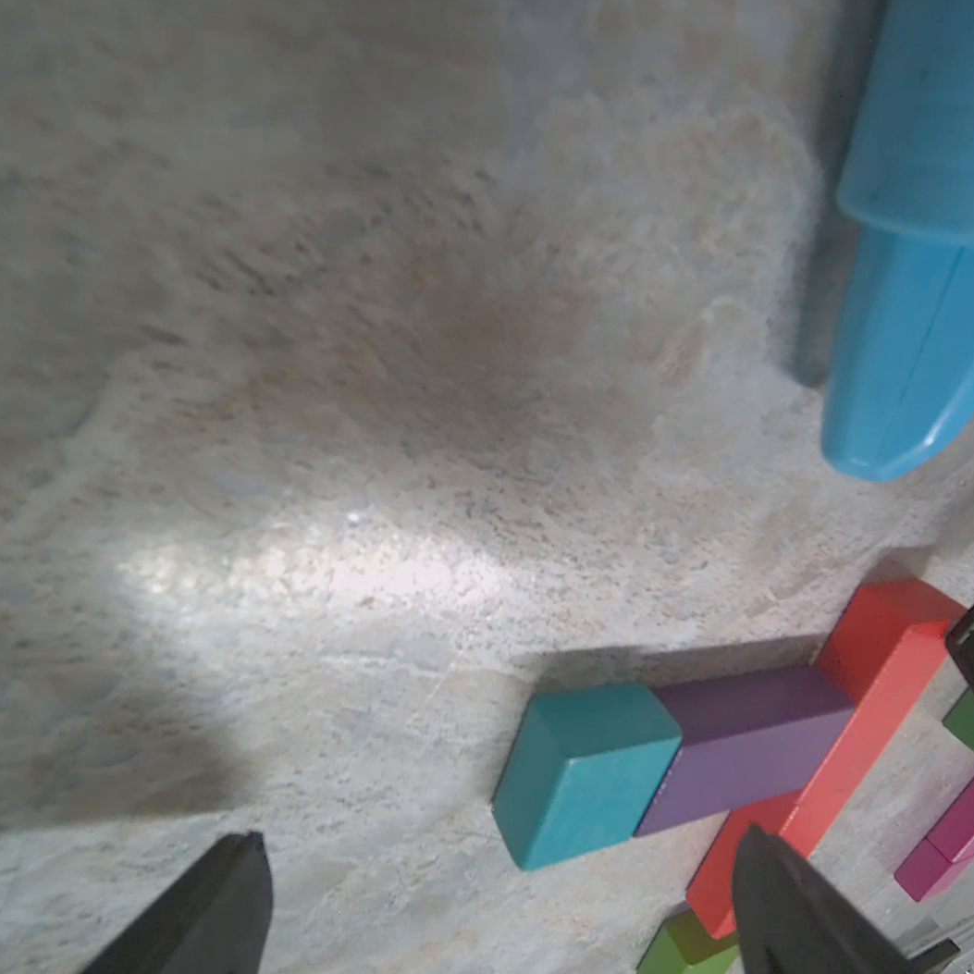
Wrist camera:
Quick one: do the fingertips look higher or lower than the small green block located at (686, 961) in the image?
higher
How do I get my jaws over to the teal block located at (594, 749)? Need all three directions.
1.6 centimetres to the right, then 0.0 centimetres up, then 1.9 centimetres forward
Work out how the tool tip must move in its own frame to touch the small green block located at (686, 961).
5.9 centimetres to the right, then 12.7 centimetres down, then 5.4 centimetres forward
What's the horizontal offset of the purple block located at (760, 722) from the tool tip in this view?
5.6 centimetres to the right
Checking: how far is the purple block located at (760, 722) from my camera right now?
approx. 13.6 centimetres
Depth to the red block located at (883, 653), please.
approx. 14.9 centimetres
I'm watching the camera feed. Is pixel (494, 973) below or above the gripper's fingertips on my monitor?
below
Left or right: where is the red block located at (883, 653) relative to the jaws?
right
